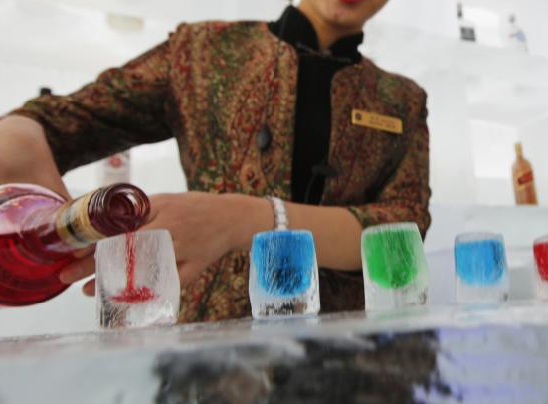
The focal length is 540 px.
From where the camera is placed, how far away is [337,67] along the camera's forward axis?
96cm

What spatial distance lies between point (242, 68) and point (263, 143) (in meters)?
0.16

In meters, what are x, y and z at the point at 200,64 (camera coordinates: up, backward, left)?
(0.23, -0.91, 0.12)

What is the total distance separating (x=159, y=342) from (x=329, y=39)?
0.91m

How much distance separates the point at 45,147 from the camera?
662 millimetres

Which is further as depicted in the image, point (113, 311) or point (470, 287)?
point (470, 287)

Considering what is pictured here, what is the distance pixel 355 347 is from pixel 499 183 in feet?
7.25

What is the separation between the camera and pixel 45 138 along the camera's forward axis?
2.38 ft

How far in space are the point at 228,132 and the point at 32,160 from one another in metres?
0.33

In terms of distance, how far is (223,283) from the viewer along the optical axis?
2.68ft

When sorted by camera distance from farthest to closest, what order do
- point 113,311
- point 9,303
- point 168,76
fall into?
point 168,76
point 9,303
point 113,311

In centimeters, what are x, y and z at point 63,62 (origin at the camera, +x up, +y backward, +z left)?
(40, -162, 59)

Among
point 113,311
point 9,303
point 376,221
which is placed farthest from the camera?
point 376,221

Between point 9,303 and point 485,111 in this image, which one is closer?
point 9,303

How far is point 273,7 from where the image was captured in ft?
5.24

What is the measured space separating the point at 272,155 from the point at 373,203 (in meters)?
0.18

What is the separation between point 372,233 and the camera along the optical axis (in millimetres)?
553

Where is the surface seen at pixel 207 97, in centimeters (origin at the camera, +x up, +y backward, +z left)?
(17, -89, 10)

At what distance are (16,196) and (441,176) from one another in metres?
1.54

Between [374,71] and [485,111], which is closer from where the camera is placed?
[374,71]

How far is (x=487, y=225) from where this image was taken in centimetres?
178

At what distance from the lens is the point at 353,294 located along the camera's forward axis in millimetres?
850

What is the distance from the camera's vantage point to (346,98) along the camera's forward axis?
0.93 meters
